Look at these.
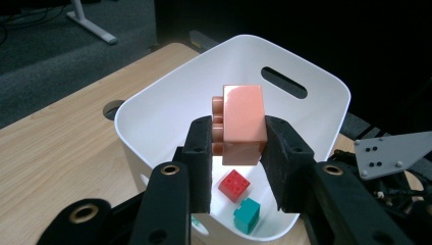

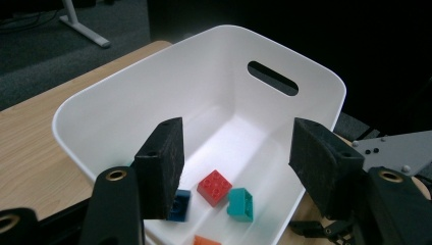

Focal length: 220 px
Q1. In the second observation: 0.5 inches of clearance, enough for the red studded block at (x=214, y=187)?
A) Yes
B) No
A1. B

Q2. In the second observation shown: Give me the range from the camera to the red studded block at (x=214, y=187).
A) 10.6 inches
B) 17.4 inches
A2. A

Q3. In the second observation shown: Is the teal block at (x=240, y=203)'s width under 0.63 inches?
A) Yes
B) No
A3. B

